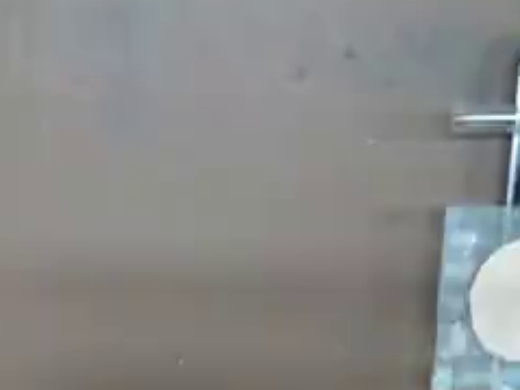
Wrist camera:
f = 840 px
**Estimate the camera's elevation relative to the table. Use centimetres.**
Around 57.3 cm

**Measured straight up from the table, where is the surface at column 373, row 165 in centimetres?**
Around 0.0 cm

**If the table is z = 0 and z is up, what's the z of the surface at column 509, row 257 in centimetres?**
Around 2.4 cm

